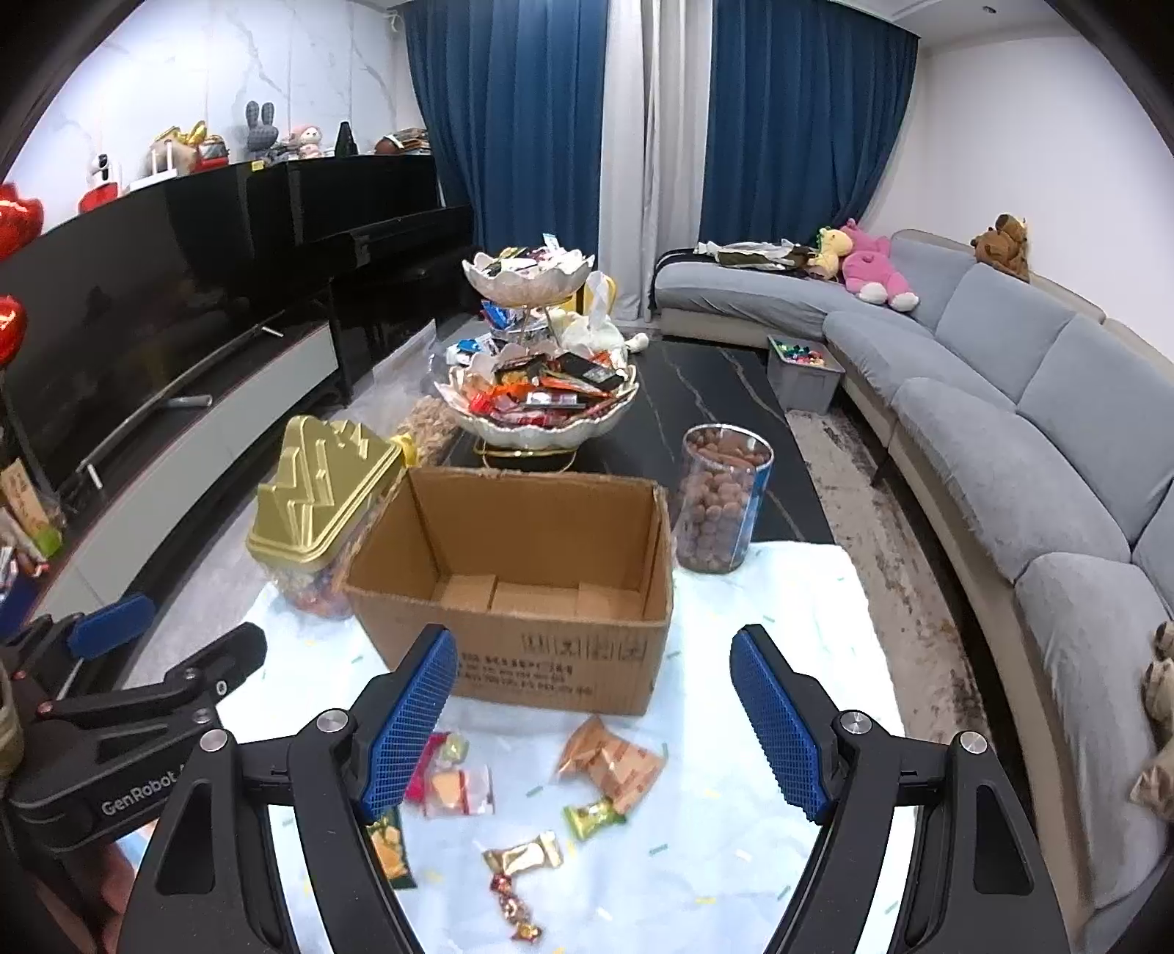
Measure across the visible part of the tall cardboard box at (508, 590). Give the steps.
True span ≈ 20.3 cm
Edges: (499, 702), (519, 473)
Span in pixels = √((519 - 499)² + (702 - 473)²) = 230 px
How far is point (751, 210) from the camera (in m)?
2.099
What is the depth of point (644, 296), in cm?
243.5
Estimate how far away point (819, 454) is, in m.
1.444
